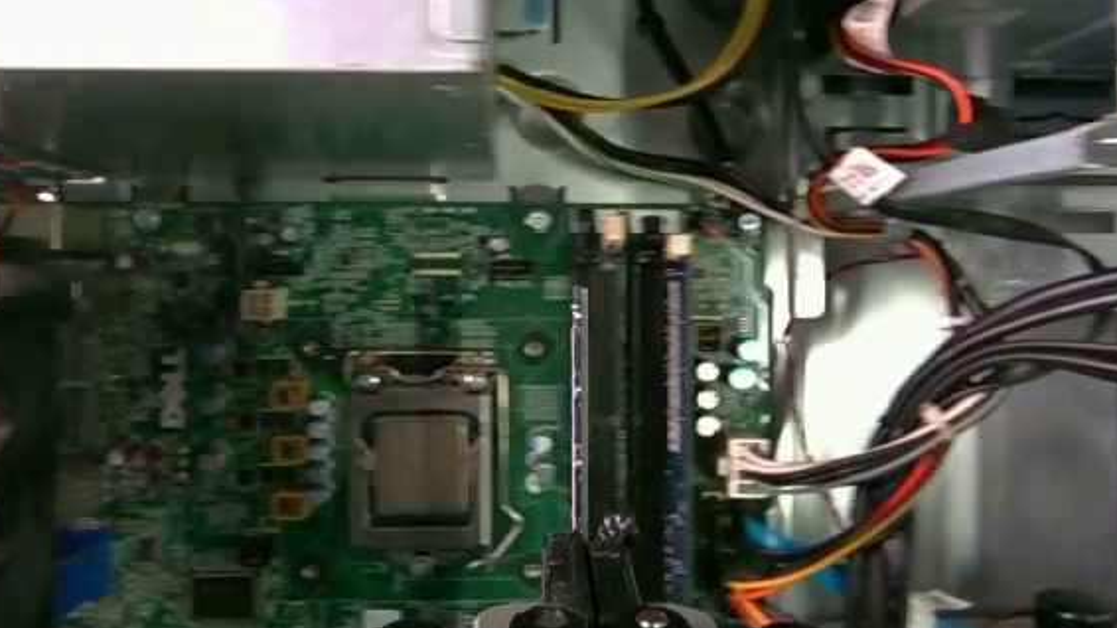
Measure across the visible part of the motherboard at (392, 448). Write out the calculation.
Real size ≈ 22.5 cm
Opposite edges: (98, 462), (768, 431)
Size in pixels = √((768 - 98)² + (462 - 431)²) = 671 px
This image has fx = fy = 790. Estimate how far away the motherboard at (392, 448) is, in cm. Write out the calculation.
Depth = focal length × real size / size in pixels = 790 × 22.5 / 671 = 26.5 cm
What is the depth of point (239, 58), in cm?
12.4
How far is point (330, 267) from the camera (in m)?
0.26
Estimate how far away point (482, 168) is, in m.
0.25
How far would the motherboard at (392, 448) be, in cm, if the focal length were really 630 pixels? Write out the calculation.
Depth = focal length × real size / size in pixels = 630 × 22.5 / 671 = 21.1 cm
